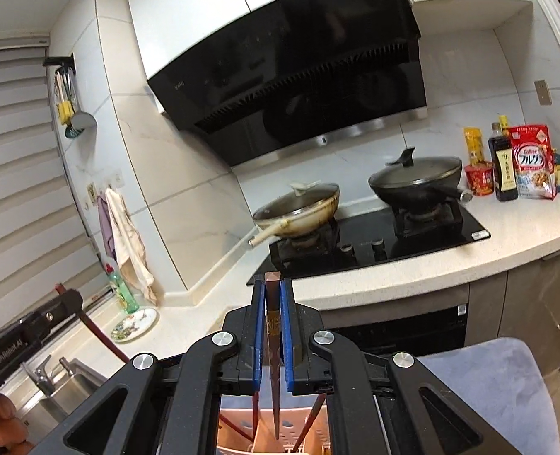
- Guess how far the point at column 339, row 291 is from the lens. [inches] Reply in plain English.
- About 24 inches from the camera.
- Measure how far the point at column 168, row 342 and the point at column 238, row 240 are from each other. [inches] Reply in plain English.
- They're about 23 inches apart.
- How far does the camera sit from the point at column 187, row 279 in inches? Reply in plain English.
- Depth: 32 inches.
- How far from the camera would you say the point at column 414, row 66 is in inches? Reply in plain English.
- I'd estimate 26 inches.
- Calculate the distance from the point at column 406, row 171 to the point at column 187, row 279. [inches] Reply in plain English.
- 30 inches
